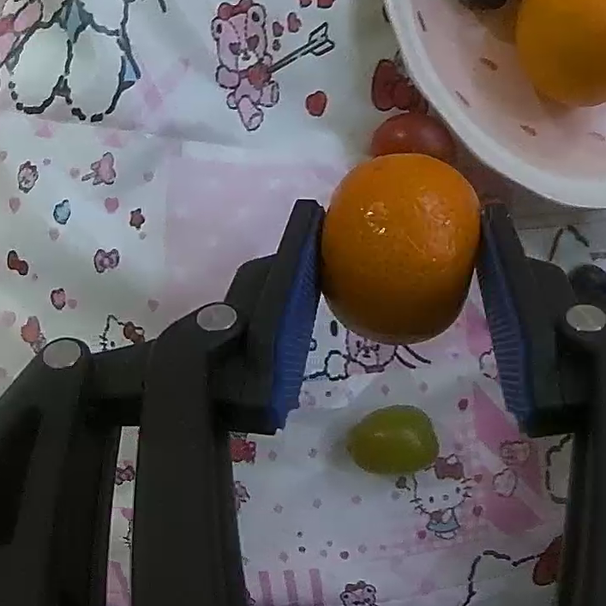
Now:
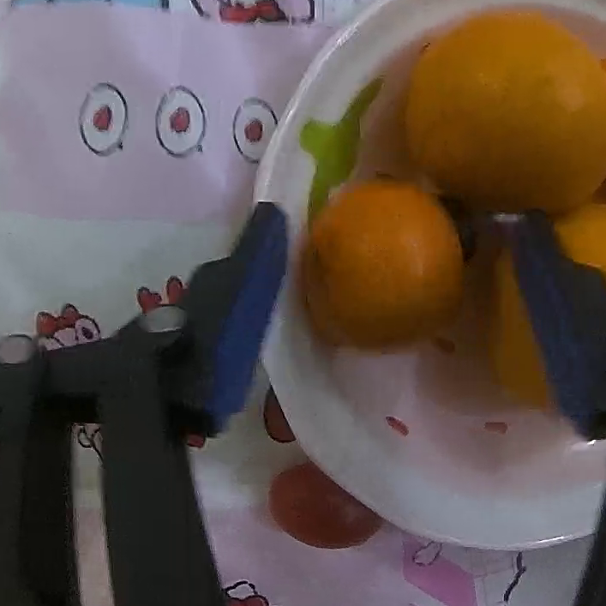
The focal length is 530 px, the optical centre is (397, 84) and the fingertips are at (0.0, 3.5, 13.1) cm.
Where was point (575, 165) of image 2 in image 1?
out of view
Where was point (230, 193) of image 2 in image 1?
out of view
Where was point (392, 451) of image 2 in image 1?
[462, 109]
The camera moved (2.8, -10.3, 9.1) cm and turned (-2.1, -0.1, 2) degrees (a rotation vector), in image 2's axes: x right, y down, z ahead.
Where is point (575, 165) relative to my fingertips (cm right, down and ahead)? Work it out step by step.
Same point in image 1: out of view, so can't triangulate
Depth by eye ≈ 13.1 cm
Right of the camera ≈ 4.6 cm
Down from the camera ≈ 2.1 cm
From the fingertips = (right, down, depth) − fingertips = (4.6, 2.1, 13.1) − (0.0, 3.5, 13.1) = (4.6, -1.4, 0.0) cm
Is that point where the fingertips would close? maybe
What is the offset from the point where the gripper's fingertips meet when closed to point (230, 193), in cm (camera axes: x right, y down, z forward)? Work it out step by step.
Same point in image 1: out of view, so can't triangulate
Depth by eye ≈ 13.7 cm
Right of the camera ≈ -4.6 cm
Down from the camera ≈ 3.0 cm
From the fingertips = (right, down, depth) − fingertips = (-4.6, 3.0, 13.7) − (0.0, 3.5, 13.1) = (-4.6, -0.5, 0.6) cm
Is that point where the fingertips would close? maybe
